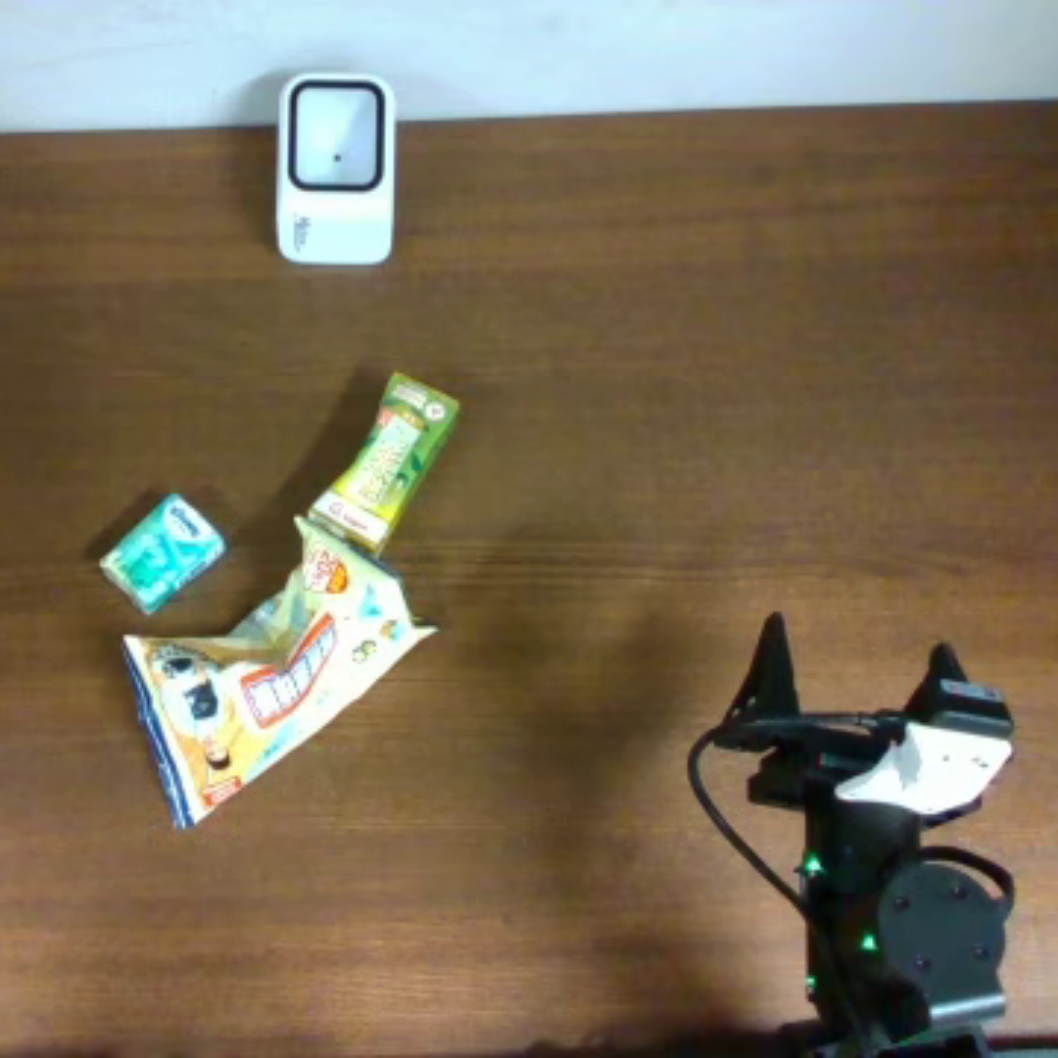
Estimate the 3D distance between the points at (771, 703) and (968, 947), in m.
0.154
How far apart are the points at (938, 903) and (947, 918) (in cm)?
0.7
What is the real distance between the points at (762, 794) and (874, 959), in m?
0.135
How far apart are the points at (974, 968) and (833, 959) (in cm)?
8.8
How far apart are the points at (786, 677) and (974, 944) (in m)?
0.169
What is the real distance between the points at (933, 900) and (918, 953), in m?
0.025
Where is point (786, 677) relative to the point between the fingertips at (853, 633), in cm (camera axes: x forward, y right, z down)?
-4.5, -5.4, 2.0
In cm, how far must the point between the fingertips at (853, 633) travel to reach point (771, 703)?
9.6
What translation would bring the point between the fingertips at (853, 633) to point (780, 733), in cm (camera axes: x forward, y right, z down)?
-6.1, -6.2, 4.8
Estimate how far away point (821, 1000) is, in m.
0.685
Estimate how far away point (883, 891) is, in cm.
60.3
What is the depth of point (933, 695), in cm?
76.1
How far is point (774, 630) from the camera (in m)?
0.745
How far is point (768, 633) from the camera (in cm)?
75.1
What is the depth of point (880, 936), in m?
0.594
